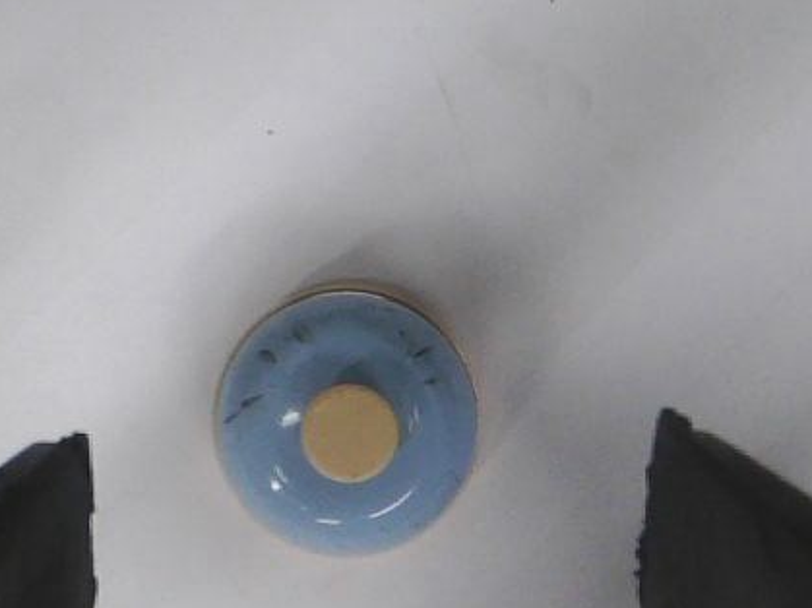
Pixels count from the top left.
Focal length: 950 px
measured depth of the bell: 0.19 m
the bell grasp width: 0.06 m
